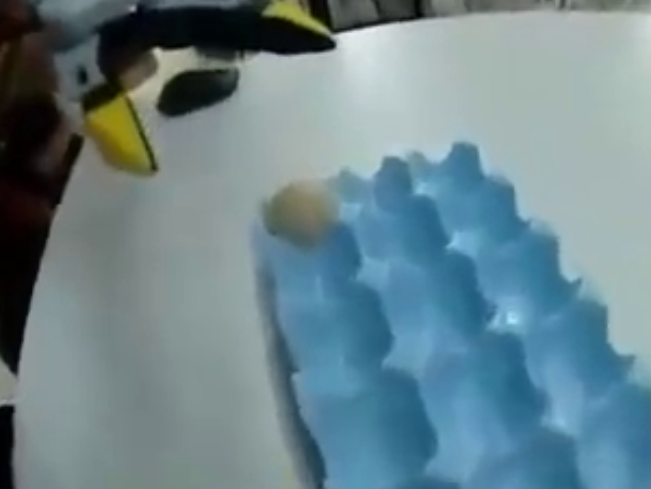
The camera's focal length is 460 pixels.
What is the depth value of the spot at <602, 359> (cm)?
17.1 centimeters
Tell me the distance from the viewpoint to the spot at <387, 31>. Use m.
0.546 meters
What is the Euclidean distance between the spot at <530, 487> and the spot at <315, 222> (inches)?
6.7 inches
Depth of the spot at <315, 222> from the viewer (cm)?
24.8 centimeters
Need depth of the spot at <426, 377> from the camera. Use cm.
17.3 centimeters
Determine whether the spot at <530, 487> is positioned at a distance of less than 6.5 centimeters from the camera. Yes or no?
no
